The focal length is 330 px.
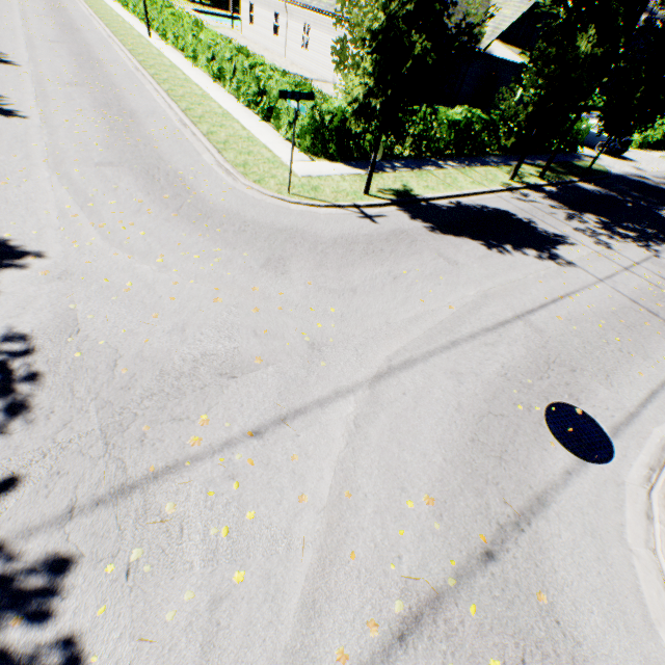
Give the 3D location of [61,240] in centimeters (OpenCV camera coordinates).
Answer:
(-539, -183, 662)

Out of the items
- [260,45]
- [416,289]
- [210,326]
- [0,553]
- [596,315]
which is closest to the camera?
[0,553]

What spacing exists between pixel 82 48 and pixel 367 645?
26.9 meters

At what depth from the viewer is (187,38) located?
1945 centimetres

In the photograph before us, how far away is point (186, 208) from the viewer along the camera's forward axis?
8297mm

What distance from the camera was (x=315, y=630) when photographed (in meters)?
3.27

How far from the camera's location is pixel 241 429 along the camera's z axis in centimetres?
457

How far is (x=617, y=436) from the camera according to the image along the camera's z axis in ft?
18.6

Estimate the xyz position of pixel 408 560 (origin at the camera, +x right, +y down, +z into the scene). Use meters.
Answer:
(0.88, 2.62, 3.83)

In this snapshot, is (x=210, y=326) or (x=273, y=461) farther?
(x=210, y=326)

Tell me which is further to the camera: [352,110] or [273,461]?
[352,110]

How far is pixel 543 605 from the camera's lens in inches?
148

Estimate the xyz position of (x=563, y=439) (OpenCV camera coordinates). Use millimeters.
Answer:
(3767, 1735, 5418)

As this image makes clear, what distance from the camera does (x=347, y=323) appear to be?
642 centimetres

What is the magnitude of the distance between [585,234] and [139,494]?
48.9 feet

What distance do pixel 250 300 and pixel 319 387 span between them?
2288 millimetres

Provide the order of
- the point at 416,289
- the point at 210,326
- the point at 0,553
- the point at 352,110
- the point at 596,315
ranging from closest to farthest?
the point at 0,553
the point at 210,326
the point at 416,289
the point at 596,315
the point at 352,110

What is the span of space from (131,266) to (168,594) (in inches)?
217

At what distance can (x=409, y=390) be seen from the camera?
556 centimetres

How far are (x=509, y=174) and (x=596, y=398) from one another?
1268 centimetres

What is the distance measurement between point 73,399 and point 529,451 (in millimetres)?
6614

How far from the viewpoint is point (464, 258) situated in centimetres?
911

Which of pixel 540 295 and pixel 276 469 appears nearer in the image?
pixel 276 469
